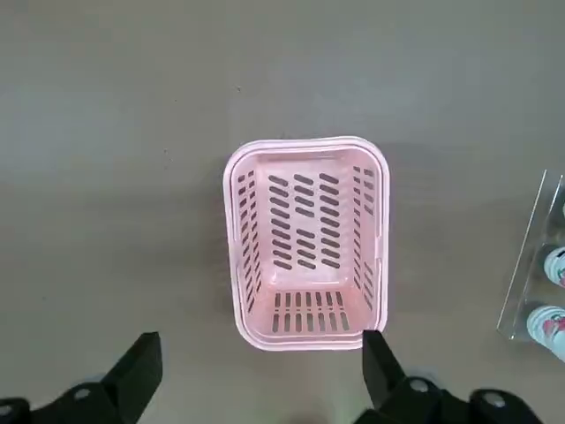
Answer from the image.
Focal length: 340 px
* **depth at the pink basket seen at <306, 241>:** 23 inches.
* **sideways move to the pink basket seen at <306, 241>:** 2 inches to the right.
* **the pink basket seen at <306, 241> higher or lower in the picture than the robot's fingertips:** Higher.
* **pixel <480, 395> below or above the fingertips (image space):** Below.
